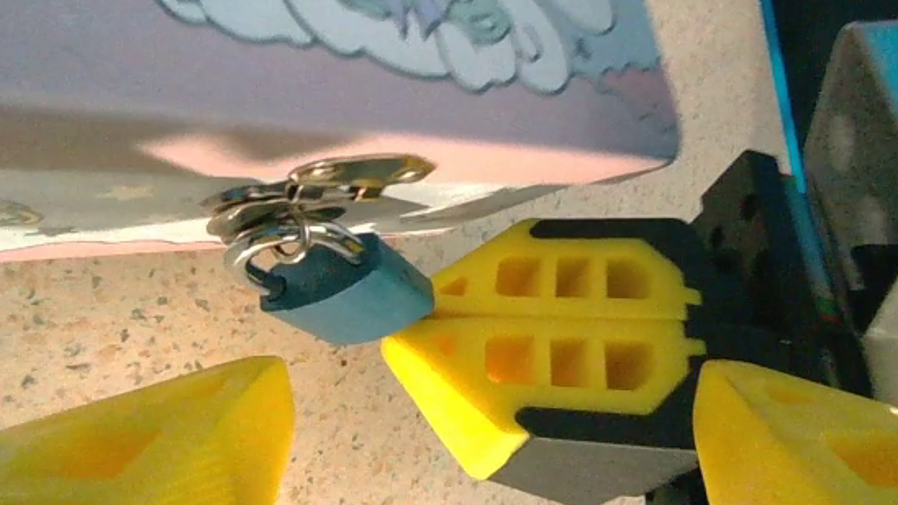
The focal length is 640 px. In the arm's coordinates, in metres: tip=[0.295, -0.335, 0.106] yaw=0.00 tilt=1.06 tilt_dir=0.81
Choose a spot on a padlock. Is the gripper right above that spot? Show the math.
Padlock: pixel (328, 297)
Where the gripper would land: (189, 351)
Gap right in the picture ≈ -0.008 m (measured in the arm's xy plane; from this camera angle, the point appears right of the landing spot)
Gap up in the picture ≈ 0.013 m
Picture right, in the arm's axes = (cos(yaw), sin(yaw)) = (cos(0.00), sin(0.00)) = (1.000, 0.000)
Picture up, in the arm's axes = (-sin(yaw), cos(yaw)) = (0.000, 1.000)
Move = gap right * picture right + gap up * picture up = -0.008 * (1.000, 0.000) + 0.013 * (0.000, 1.000) = (-0.008, 0.013) m
Target = tip + move = (0.295, -0.335) + (-0.008, 0.013) = (0.287, -0.322) m
Length of the move = sqrt((-0.008)^2 + 0.013^2) = 0.015 m
Lined up (within 0.02 m)? 0.015 < 0.02, so yes
